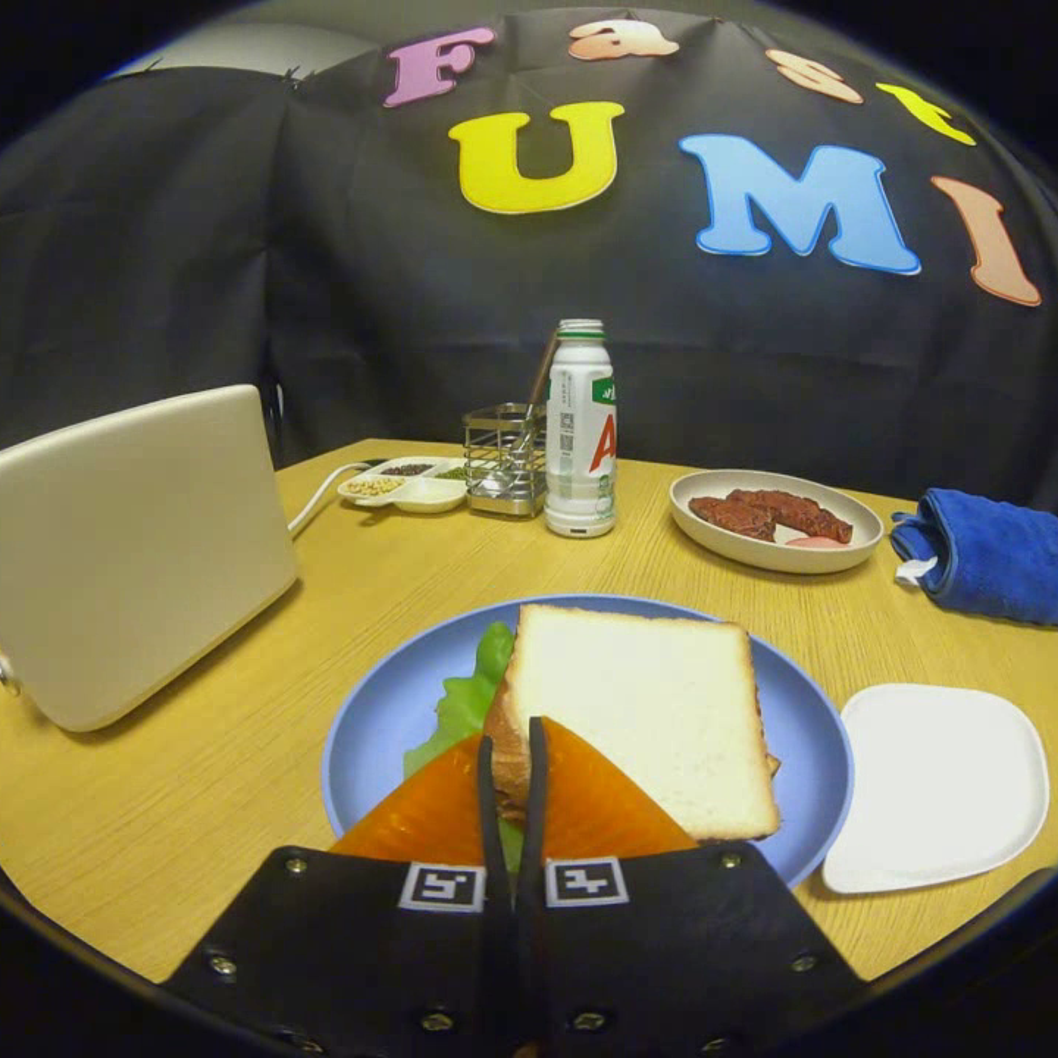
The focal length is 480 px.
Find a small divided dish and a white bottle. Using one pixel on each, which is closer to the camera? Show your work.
Small divided dish: at (419, 494), depth ~ 47.7 cm
White bottle: at (584, 413), depth ~ 35.9 cm
Compare the depths: 35.9 < 47.7
Closer to the camera: white bottle
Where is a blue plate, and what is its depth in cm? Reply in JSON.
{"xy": [387, 714], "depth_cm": 18.7}
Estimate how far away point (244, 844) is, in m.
0.132
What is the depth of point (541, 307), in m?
0.670
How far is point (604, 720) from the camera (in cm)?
14.0
